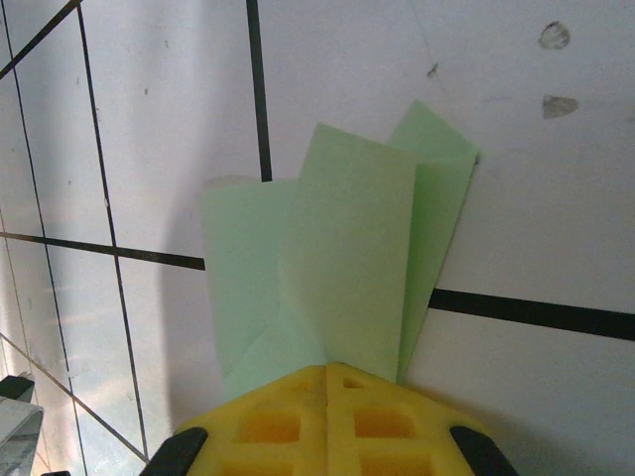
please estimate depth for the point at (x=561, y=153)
5.7 centimetres
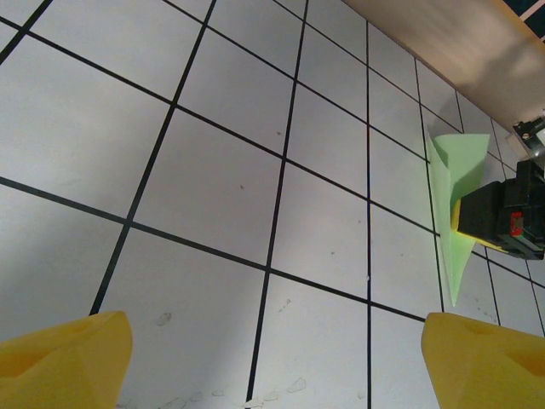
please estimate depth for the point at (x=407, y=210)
35.8 centimetres
